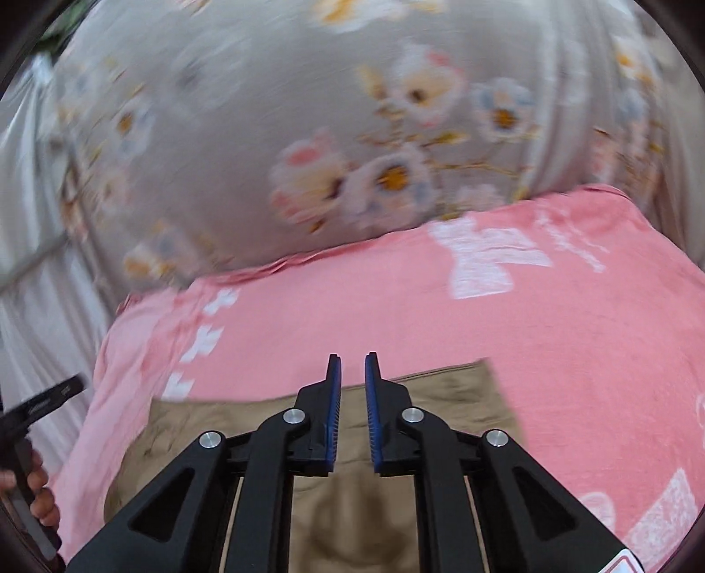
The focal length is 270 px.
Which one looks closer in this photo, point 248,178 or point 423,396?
point 423,396

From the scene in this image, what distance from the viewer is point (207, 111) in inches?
15.41

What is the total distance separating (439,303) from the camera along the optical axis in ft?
1.38

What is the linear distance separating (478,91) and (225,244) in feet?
2.26

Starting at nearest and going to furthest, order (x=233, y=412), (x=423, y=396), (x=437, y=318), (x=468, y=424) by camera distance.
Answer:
1. (x=468, y=424)
2. (x=423, y=396)
3. (x=233, y=412)
4. (x=437, y=318)

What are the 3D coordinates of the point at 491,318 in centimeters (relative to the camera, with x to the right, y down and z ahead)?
(19.5, 3.3, 35.5)

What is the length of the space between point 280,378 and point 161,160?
54.6 cm

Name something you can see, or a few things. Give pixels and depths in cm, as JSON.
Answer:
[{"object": "pink towel", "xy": [396, 318], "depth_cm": 42.6}]

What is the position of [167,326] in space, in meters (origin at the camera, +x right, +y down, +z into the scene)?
(-0.467, 0.079, 0.565)

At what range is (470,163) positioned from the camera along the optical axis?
529mm

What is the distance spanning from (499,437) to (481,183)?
635 millimetres

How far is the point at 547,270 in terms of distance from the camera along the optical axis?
38.9 centimetres

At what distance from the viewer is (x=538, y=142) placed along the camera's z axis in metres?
0.45

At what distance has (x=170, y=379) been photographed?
46.2 cm

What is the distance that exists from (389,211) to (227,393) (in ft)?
1.64

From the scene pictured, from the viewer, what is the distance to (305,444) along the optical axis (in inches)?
2.69

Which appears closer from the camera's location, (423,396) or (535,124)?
(423,396)

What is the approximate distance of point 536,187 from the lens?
1.728 ft
